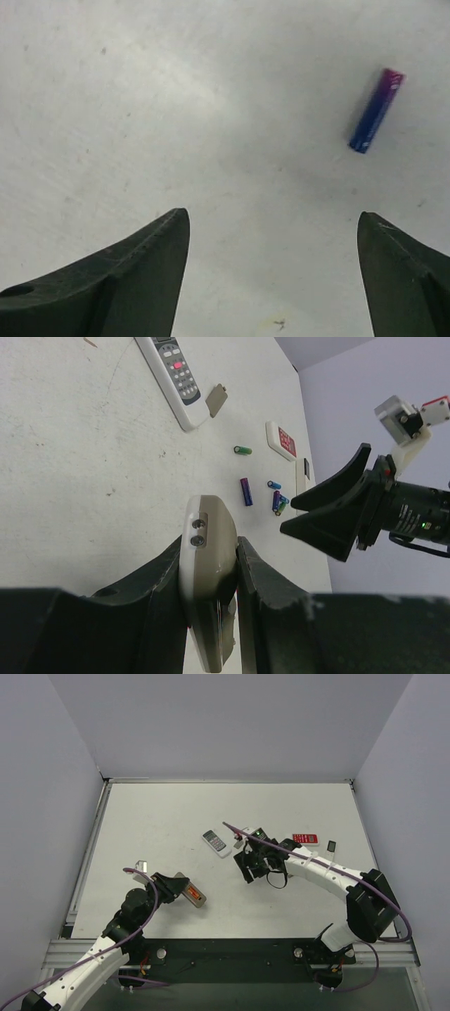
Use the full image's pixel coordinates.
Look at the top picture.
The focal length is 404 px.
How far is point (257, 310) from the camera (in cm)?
25.4
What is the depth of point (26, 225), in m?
0.238
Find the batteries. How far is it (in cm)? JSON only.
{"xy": [375, 109], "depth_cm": 19.6}
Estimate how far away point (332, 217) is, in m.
0.227
